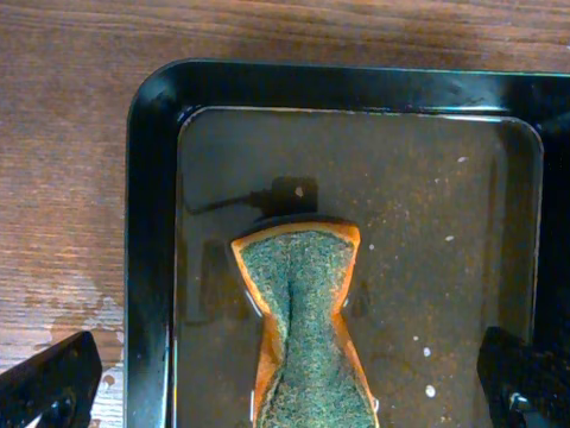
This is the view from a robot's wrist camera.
Q: Pixel x=558, y=104 or pixel x=511, y=410, which one's closer? Tell me briefly.
A: Going with pixel x=511, y=410.
Q: Pixel x=406, y=291 or pixel x=532, y=90, which one's closer? Tell me briefly.
A: Going with pixel x=532, y=90.
Q: Pixel x=305, y=340 or pixel x=30, y=184, which one's closer? Tell me briefly.
A: Going with pixel x=305, y=340.
Q: In this picture, how far from the camera is pixel x=563, y=58? Answer in a sentence.
A: The depth is 182 mm.
